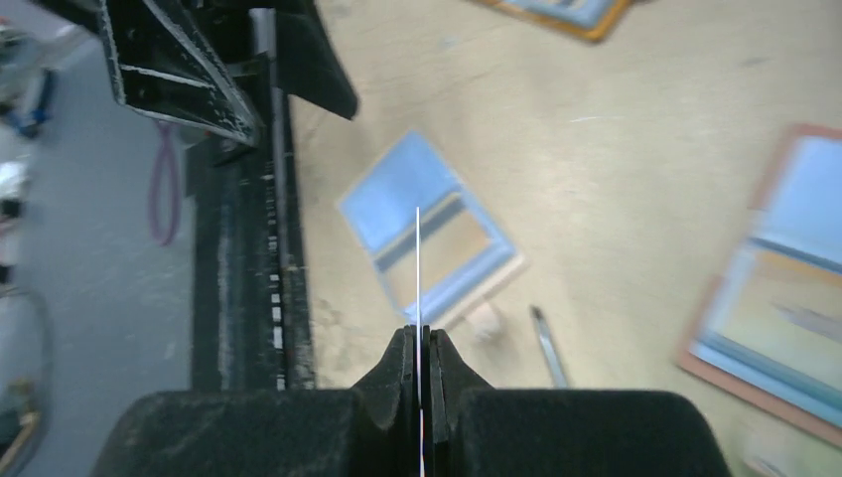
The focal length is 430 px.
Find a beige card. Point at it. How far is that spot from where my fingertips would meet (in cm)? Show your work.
Where the fingertips would meet: at (423, 321), depth ~ 14.8 cm
Beige card: at (784, 317), depth ~ 22.4 cm
Ahead = object depth - fingertip depth = 22.4 - 14.8 = 7.6 cm
Right of the fingertips ~ 18.9 cm
Down from the fingertips ~ 1.2 cm
Total distance = sqrt(ahead**2 + right**2 + down**2) = sqrt(7.6**2 + 18.9**2 + 1.2**2) = 20.4 cm
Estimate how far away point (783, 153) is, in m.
0.25
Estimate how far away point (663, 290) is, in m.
0.26
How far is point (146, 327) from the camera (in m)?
0.47
